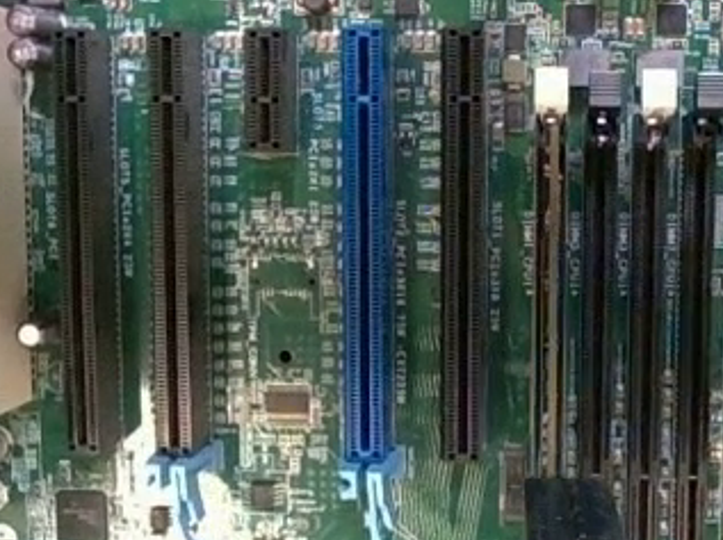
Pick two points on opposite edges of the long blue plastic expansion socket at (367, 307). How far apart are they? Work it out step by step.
Physical size ~ 9.0 cm
Edge pixels: (367, 23), (367, 465)
Size in pixels = 465 - 23 = 442 px
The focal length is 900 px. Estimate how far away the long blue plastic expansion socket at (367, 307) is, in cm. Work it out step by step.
Distance = focal length * physical size / size in pixels = 900 * 9.0 / 442 = 18.3 cm
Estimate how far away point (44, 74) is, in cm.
19.0
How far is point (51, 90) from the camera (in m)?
0.191
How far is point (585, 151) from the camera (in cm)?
18.6
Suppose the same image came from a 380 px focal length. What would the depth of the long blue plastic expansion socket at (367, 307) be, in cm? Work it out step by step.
Distance = focal length * physical size / size in pixels = 380 * 9.0 / 442 = 7.7 cm
